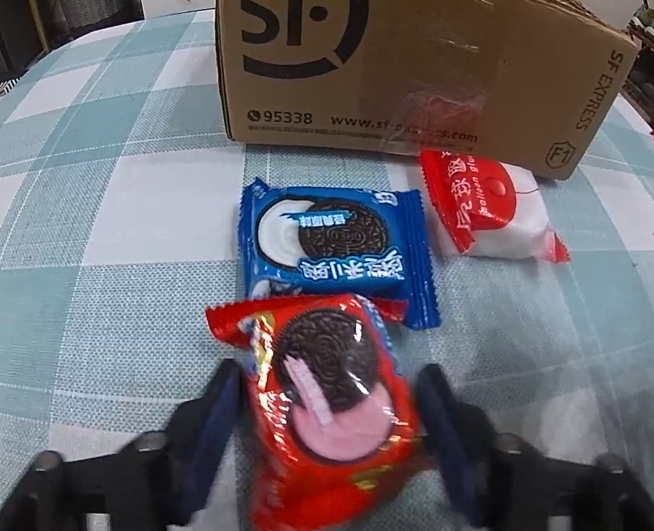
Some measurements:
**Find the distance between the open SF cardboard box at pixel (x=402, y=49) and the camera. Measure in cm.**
The camera is 14.0 centimeters from the open SF cardboard box at pixel (x=402, y=49).

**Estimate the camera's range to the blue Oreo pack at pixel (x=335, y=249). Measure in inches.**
5.1 inches.

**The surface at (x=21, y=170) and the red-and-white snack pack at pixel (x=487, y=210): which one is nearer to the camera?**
Should be the red-and-white snack pack at pixel (x=487, y=210).

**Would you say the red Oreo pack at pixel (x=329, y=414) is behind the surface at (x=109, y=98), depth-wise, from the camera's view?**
no

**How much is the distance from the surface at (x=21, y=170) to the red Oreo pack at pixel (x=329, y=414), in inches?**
9.7 inches

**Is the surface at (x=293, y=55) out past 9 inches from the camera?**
no

